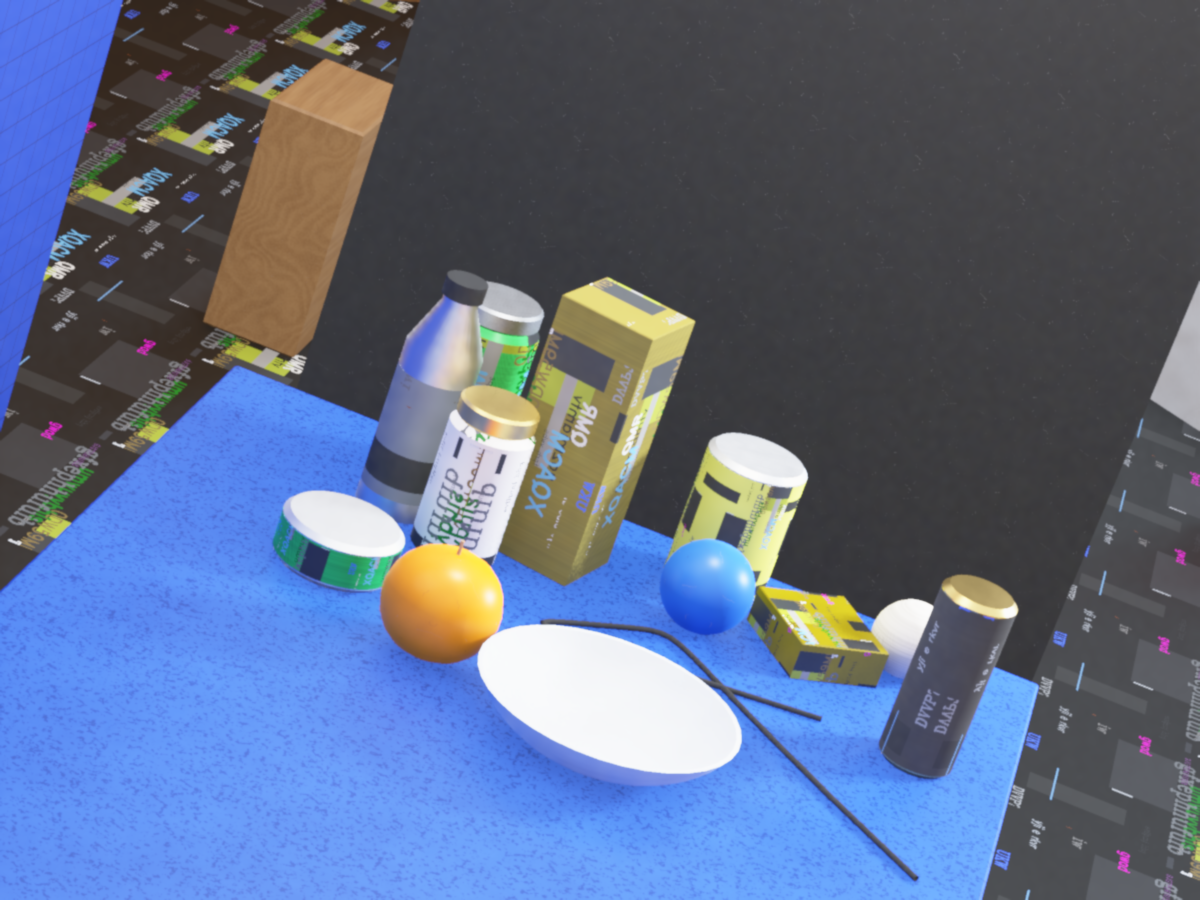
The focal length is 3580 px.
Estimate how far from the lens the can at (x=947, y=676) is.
7.8 feet.
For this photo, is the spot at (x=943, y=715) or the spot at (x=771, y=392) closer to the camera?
The spot at (x=943, y=715).
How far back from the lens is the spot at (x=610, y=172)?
9.5 feet.
